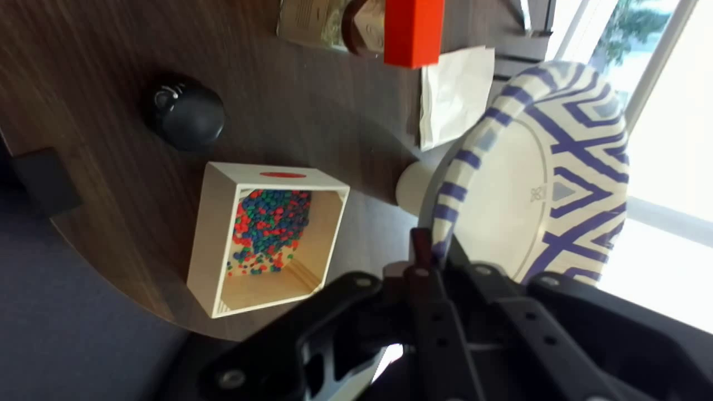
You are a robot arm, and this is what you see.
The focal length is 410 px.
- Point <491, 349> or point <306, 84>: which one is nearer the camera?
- Point <491, 349>.
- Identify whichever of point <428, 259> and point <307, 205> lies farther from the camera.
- Point <307, 205>.
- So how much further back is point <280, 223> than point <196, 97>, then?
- 0.152 metres.
